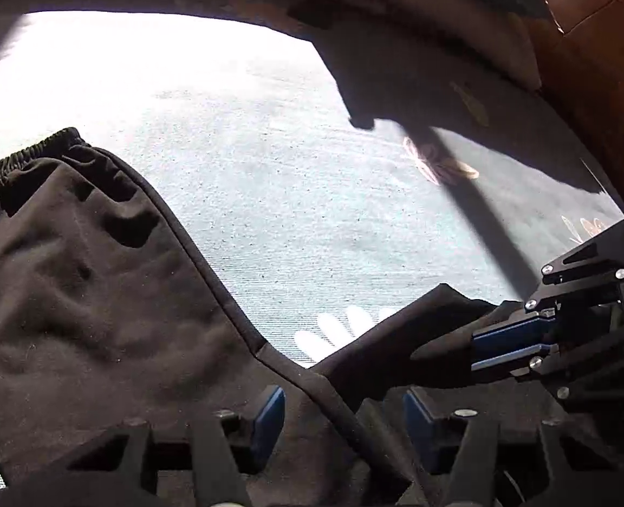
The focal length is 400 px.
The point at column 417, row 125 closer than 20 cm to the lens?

no

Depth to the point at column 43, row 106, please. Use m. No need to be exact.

Somewhere near 0.31 m.

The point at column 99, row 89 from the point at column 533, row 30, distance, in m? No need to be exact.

Around 1.28 m, point to point.

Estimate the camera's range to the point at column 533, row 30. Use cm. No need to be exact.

About 103 cm from the camera.

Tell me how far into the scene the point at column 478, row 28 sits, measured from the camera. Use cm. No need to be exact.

I'd estimate 86 cm.

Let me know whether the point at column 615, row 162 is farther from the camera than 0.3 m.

yes

